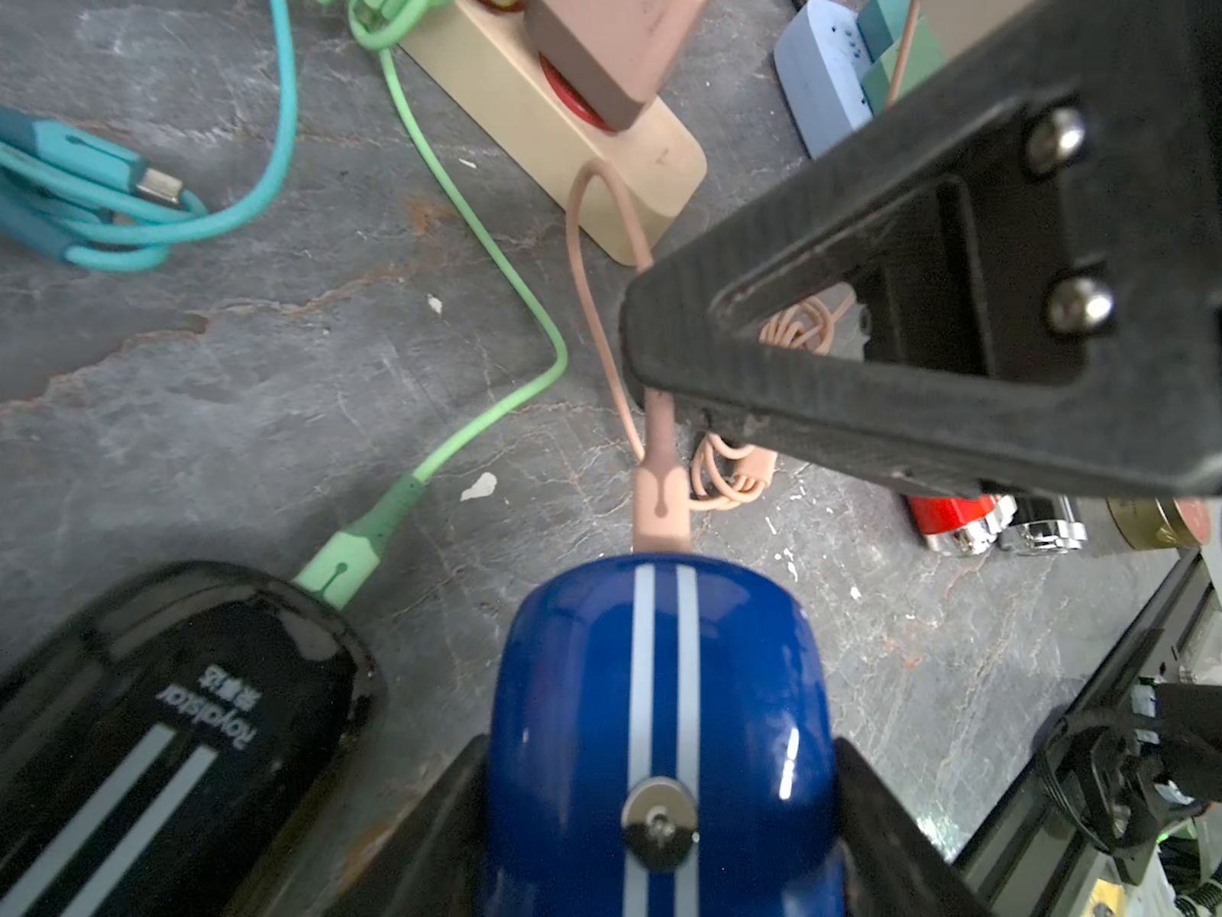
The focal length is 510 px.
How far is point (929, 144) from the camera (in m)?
0.071
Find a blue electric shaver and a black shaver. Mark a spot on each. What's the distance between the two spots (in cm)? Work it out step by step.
Blue electric shaver: at (661, 698), depth: about 7.3 cm
Black shaver: at (156, 716), depth: about 8.2 cm
Difference across the image: about 8.1 cm
Depth difference = 8.2 - 7.3 = 0.9 cm
Distance = sqrt(difference across the image^2 + depth difference^2) = sqrt(8.1^2 + 0.9^2) = 8.1 cm
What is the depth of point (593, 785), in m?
0.070
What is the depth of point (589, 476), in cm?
17.0
